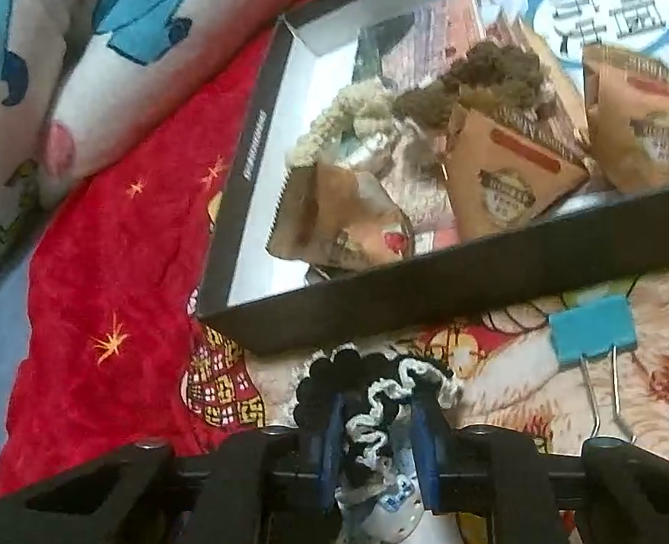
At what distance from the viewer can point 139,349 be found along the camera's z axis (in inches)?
11.55

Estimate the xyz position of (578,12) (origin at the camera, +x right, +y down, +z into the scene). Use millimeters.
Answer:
(116, -126, 236)

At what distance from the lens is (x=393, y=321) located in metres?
0.204

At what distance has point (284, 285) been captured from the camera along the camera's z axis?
0.255 m

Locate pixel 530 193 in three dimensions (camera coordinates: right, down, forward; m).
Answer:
(0.066, -0.027, 0.181)

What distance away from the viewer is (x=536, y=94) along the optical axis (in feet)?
0.655

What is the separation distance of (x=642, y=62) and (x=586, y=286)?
7.6 cm

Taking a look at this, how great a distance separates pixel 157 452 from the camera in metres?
0.088

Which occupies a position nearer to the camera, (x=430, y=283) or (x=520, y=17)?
(x=430, y=283)

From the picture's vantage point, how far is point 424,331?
0.666 ft

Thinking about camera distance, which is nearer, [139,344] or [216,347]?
[216,347]

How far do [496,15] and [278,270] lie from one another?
0.568 feet

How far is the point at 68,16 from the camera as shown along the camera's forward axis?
0.428m

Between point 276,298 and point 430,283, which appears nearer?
point 430,283

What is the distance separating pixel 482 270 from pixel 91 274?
0.924 ft

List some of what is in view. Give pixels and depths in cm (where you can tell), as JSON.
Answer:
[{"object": "black-and-white scrunchie", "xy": [378, 395]}, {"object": "teal clip", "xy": [595, 332], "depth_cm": 16.0}]

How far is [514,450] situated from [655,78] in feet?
0.426

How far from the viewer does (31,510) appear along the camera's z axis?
0.208 ft
